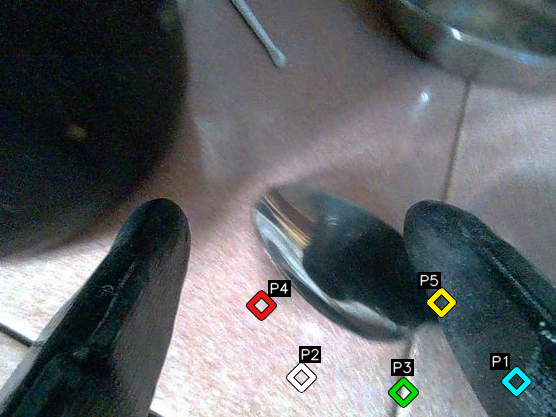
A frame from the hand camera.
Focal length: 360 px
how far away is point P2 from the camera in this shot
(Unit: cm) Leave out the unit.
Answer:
10.8
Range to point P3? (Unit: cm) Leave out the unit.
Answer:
10.8
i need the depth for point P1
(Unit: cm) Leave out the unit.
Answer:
6.2
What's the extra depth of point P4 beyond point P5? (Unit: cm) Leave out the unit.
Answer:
3.2
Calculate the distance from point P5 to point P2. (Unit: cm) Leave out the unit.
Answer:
4.9
